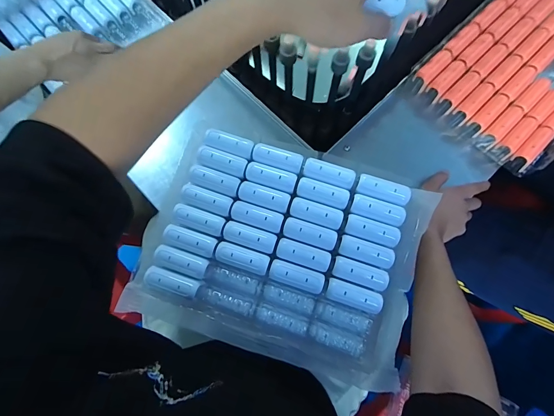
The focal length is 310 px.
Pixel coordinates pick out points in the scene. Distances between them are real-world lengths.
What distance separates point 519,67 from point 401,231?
423mm

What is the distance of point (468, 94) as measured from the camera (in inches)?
22.43

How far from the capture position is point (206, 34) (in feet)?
0.800

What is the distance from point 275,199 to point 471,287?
2.034 feet

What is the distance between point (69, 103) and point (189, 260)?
0.826 ft

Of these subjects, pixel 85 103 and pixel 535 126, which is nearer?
pixel 85 103

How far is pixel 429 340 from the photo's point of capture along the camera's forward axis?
1.264 ft

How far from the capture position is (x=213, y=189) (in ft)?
1.525

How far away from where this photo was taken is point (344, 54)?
1.427ft

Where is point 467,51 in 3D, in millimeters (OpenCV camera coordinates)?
(360, -296, 594)

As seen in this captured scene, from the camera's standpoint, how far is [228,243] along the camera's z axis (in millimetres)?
452

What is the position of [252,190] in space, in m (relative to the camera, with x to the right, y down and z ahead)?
(-0.036, -0.026, 0.466)

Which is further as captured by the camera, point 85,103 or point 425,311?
point 425,311

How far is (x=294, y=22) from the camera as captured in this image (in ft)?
0.832

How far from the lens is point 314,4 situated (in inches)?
9.68

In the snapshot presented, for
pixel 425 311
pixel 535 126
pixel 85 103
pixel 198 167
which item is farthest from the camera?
pixel 535 126

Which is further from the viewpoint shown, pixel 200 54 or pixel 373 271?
pixel 373 271

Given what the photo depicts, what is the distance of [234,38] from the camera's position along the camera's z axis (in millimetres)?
253

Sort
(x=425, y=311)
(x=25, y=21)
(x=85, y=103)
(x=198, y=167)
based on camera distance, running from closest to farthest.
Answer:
(x=85, y=103), (x=425, y=311), (x=198, y=167), (x=25, y=21)

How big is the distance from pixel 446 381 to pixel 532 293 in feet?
1.614

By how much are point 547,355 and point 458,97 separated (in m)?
0.923

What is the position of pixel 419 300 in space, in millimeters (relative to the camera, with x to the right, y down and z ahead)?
(196, 127, 432)

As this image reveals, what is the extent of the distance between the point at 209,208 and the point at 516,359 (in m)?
1.252
